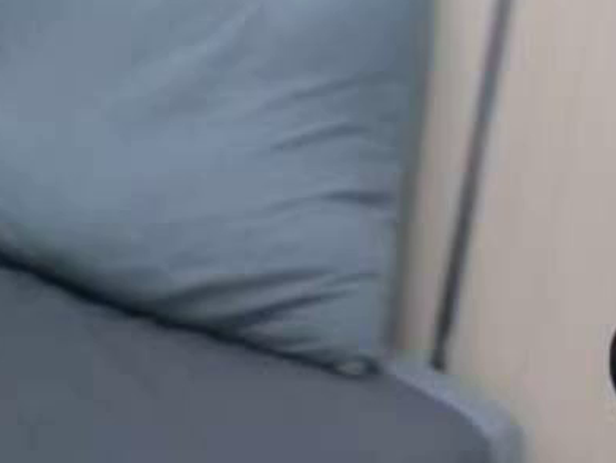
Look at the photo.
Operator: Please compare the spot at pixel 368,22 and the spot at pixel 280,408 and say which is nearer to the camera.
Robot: the spot at pixel 280,408
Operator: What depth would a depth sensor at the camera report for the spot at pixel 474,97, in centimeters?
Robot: 102.4 centimeters
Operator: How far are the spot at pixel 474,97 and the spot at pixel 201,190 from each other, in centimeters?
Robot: 35.9 centimeters
